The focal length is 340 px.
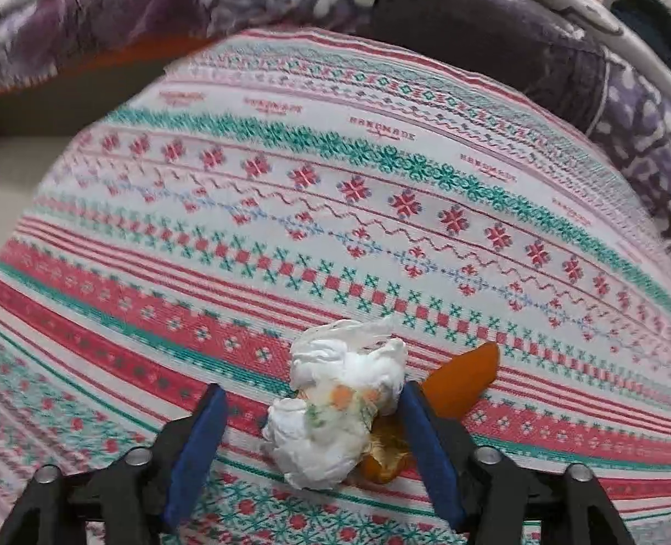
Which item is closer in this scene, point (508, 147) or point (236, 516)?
point (236, 516)

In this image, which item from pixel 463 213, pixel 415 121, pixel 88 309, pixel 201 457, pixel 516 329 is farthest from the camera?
pixel 415 121

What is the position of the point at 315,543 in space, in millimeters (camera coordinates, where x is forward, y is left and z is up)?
(104, 6, -109)

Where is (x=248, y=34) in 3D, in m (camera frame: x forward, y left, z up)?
(0.271, 0.082, 0.243)

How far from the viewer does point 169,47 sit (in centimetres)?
31.8

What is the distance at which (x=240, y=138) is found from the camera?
0.621ft

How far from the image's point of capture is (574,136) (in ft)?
0.849

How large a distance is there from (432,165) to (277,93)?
11.6 centimetres

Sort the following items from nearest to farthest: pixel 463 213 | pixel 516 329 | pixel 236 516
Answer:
1. pixel 236 516
2. pixel 516 329
3. pixel 463 213

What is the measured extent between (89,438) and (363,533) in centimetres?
12.9

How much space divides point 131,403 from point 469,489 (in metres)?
0.134

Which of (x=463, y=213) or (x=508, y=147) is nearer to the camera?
(x=463, y=213)

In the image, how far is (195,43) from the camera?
12.38 inches

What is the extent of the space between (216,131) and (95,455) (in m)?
0.193

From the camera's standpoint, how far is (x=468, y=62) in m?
0.276

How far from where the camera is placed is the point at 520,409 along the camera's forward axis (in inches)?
5.43

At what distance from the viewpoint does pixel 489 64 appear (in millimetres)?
271

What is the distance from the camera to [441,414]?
119 mm

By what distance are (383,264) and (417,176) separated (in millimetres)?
62

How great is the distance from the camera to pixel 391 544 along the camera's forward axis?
0.107 metres

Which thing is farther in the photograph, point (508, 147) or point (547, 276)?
point (508, 147)

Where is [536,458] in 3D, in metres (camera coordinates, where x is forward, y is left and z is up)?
(0.127, -0.102, -0.088)

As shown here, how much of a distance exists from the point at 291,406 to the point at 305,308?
5.5 cm
